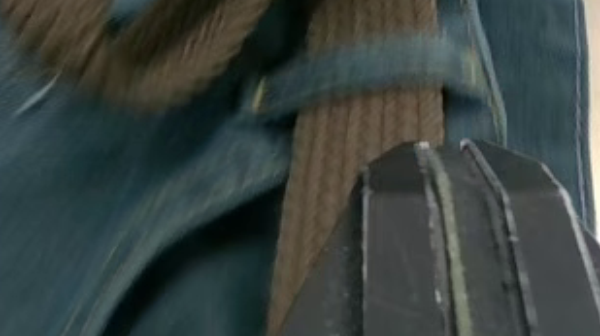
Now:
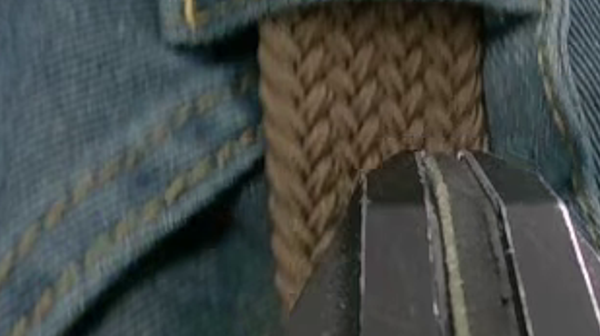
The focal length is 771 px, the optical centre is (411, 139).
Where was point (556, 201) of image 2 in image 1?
on the gripper
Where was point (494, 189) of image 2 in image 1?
on the gripper
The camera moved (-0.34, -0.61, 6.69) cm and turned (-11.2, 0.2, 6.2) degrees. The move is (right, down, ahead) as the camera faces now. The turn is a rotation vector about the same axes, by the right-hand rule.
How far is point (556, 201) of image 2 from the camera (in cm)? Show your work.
Match in image 1: it moves with the camera, so can't triangulate
Estimated depth ≈ 7.2 cm
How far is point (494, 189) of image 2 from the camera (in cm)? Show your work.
Match in image 1: it moves with the camera, so can't triangulate
Estimated depth ≈ 7.4 cm
